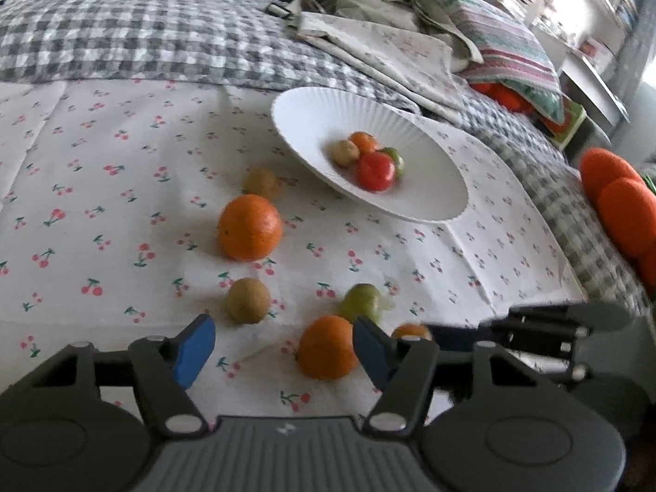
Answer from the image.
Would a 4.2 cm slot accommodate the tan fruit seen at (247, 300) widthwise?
Yes
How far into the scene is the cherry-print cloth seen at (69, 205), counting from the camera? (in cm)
21.6 cm
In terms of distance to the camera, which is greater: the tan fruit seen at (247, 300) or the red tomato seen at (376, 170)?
The red tomato
